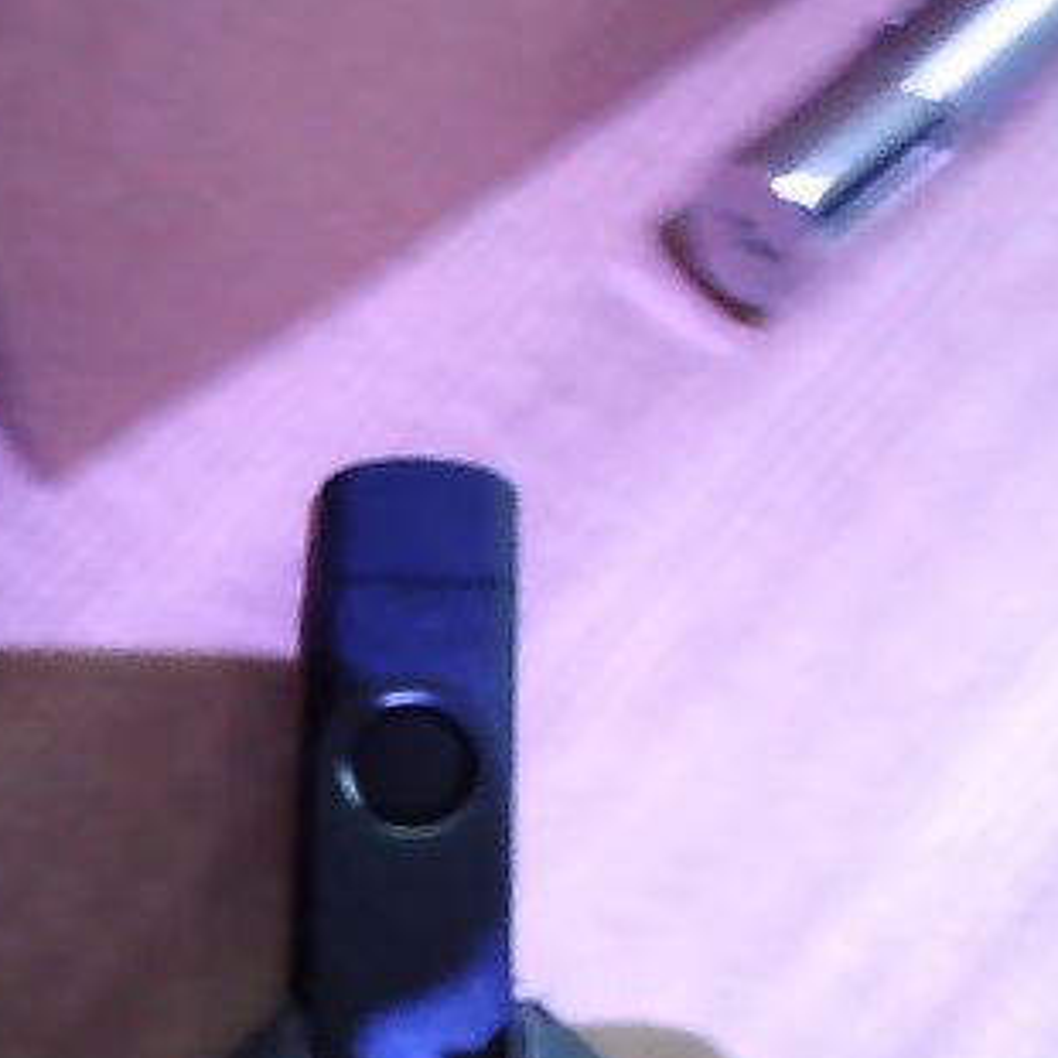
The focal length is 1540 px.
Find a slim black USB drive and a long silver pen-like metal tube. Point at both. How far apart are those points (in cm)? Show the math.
Slim black USB drive: pixel (414, 824), depth ≈ 13.5 cm
Long silver pen-like metal tube: pixel (960, 69), depth ≈ 16.1 cm
Difference in the image plane ≈ 9.6 cm
Depth difference = 16.1 - 13.5 = 2.6 cm
Total distance = sqrt(difference in the image plane^2 + depth difference^2) = sqrt(9.6^2 + 2.6^2) = 9.9 cm
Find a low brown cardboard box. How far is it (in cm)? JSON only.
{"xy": [261, 124], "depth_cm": 13.0}
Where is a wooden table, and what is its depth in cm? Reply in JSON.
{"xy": [947, 735], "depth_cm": 15.5}
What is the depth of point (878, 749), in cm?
15.4
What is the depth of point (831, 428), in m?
0.166
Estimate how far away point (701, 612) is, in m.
0.157
